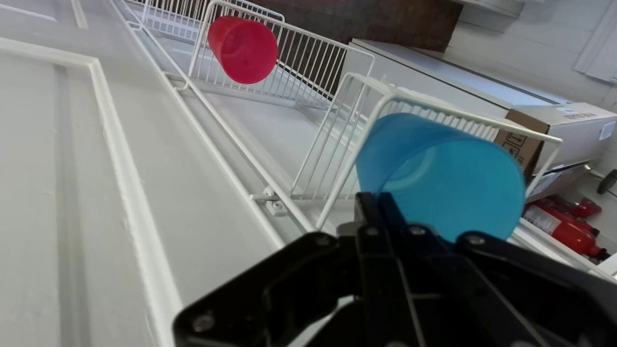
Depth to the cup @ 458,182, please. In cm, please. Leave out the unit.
19.7
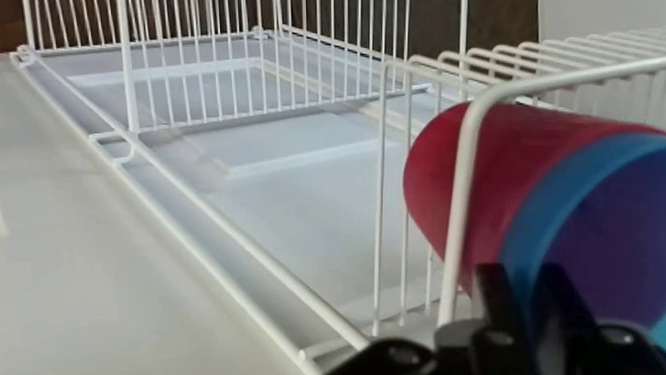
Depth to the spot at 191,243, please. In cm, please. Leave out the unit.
36.6
